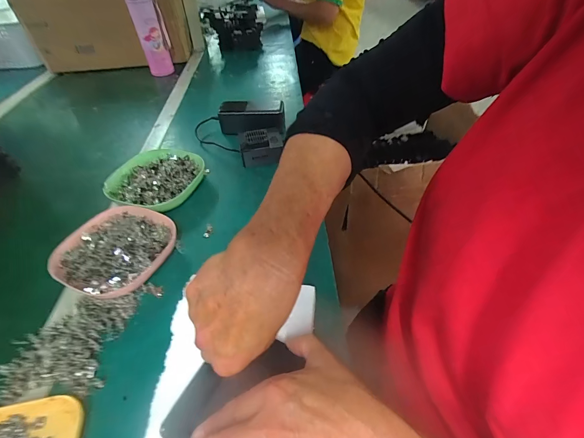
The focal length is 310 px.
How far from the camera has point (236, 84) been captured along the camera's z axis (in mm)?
832

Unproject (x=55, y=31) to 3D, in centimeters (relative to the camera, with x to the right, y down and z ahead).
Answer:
(-62.7, -49.7, 81.4)

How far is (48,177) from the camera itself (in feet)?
1.85

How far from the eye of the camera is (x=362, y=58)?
0.932 feet

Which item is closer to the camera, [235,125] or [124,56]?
[235,125]

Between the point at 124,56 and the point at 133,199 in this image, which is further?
the point at 124,56

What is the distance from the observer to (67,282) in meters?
0.37

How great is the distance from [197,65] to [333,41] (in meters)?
0.64

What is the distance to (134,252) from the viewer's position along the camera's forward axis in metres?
0.39

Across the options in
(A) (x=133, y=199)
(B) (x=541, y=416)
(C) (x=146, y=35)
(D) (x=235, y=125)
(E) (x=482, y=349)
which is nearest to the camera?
(B) (x=541, y=416)

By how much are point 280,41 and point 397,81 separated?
91.1cm

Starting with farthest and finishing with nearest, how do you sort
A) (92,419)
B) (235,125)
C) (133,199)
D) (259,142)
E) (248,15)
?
(248,15) → (235,125) → (259,142) → (133,199) → (92,419)

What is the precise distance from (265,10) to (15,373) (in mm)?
1390

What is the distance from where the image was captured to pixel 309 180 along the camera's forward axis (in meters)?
0.24

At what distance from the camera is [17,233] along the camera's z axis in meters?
0.47

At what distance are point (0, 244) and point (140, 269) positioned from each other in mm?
262

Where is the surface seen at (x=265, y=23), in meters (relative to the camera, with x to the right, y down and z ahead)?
(-0.109, -0.794, 1.249)

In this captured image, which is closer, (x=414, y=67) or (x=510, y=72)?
(x=510, y=72)

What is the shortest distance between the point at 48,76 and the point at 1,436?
106.7 cm

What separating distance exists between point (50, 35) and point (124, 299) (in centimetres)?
86.4

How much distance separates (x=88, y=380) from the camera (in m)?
0.30

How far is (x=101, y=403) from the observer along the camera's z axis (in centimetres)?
29.5

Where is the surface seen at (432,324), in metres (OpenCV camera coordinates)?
(0.127, 0.095, 0.277)
